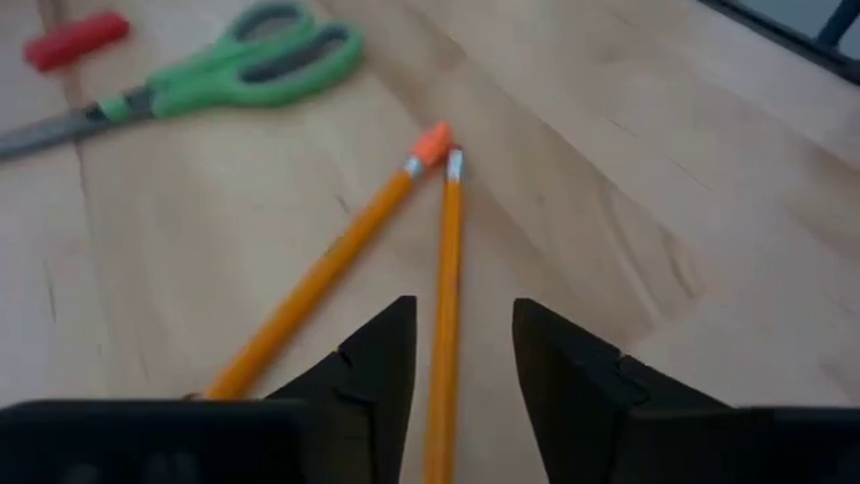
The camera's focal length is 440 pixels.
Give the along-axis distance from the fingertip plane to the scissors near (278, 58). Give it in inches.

5.0 inches

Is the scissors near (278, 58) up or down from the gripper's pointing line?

up

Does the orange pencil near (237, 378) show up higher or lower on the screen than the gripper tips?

lower

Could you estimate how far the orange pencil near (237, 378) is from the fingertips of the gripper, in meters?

0.070 meters

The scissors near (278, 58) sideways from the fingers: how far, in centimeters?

8.3 centimeters left

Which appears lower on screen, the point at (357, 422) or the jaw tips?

the point at (357, 422)

